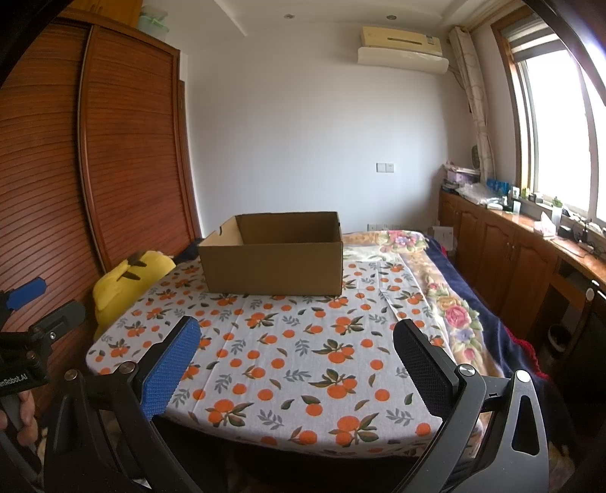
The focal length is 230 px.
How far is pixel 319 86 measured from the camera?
175.6cm

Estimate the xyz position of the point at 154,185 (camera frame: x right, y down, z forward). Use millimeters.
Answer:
(-738, -341, 1009)

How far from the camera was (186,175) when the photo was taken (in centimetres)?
127.8

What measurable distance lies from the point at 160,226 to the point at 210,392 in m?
1.06

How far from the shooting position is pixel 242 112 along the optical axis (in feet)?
6.35

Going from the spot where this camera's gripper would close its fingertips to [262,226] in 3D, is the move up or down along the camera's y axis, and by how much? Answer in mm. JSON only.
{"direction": "up", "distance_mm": 110}

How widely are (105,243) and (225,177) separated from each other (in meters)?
1.69

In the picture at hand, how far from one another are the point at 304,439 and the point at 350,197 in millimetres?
2137

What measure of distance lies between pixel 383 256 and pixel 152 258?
43.89 inches

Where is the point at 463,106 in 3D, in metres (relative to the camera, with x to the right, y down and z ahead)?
(1.669, -1.456, 1.554)

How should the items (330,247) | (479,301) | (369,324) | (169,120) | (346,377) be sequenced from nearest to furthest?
(346,377) < (369,324) < (330,247) < (479,301) < (169,120)

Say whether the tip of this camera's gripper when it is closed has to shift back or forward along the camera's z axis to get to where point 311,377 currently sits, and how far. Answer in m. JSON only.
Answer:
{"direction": "forward", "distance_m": 0.169}

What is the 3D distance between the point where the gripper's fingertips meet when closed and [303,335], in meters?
0.27

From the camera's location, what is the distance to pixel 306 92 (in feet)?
5.89

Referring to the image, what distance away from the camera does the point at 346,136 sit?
1924 millimetres

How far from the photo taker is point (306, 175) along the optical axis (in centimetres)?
212.8

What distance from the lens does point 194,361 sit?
324 millimetres

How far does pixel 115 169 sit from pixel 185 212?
1.965ft

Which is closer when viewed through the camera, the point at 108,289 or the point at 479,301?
the point at 108,289

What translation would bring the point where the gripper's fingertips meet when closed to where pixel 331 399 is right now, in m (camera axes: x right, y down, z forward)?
(0.044, 0.157, 0.130)

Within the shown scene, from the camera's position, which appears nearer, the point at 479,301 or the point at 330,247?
the point at 330,247

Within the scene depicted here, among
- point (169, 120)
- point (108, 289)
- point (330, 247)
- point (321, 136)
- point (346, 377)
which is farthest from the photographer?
point (321, 136)

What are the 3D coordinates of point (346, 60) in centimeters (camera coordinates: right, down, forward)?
(45.9, -177.4, 160.4)

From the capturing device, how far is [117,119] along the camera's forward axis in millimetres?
667

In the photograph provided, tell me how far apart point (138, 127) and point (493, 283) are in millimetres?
2282

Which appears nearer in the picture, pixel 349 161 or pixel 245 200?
pixel 349 161

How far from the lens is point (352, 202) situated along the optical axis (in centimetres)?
217.0
